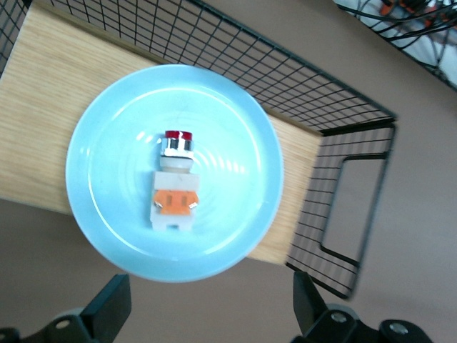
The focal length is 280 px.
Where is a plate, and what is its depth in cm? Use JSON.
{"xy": [113, 153], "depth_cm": 22.8}
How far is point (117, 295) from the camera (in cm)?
13.3
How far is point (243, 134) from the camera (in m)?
0.266
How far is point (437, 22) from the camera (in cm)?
54.7
